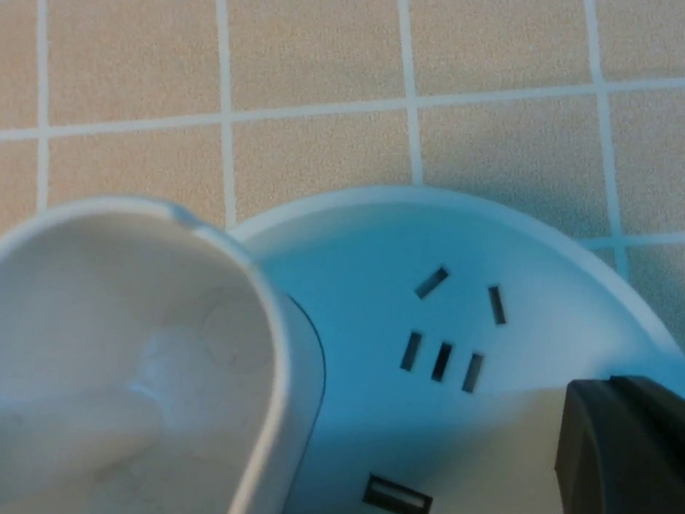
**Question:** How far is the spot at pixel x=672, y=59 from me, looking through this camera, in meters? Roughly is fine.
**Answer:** 0.15 meters

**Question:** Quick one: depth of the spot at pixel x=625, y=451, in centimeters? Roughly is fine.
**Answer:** 9 centimeters

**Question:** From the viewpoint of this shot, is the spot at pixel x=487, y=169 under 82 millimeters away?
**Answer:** no

